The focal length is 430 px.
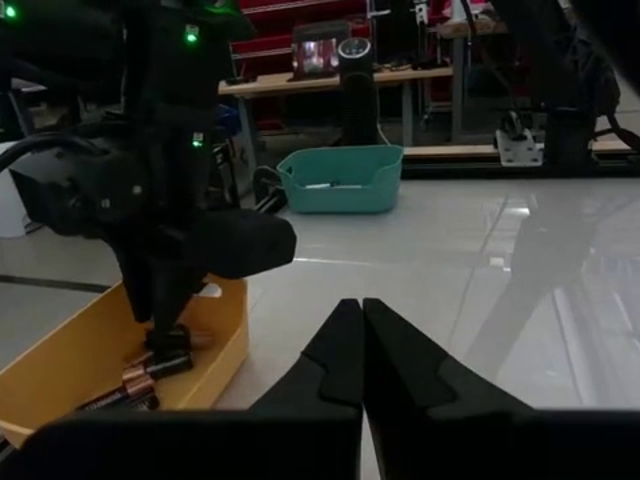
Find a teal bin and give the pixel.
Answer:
(339, 180)

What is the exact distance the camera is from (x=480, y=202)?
0.53 metres

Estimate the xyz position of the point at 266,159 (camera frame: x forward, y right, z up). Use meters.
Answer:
(3.518, -0.440, 0.655)

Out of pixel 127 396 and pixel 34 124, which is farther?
pixel 34 124

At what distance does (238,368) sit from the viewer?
0.973ft

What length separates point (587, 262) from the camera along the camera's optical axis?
1.251 ft

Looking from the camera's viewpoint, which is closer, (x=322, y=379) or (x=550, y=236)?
(x=322, y=379)

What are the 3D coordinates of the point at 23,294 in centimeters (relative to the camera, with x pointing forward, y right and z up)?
(224.4, -156.5, -28.5)

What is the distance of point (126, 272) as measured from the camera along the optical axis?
0.28 m

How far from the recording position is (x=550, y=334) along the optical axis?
30.4 centimetres

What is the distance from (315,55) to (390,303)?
282.1cm

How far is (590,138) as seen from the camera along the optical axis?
54.6cm

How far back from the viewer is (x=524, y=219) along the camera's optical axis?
0.47 metres

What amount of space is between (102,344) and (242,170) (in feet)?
10.47

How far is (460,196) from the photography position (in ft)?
1.79

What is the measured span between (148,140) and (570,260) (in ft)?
1.18

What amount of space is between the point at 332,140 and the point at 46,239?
2178 mm

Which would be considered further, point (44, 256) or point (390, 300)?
point (44, 256)
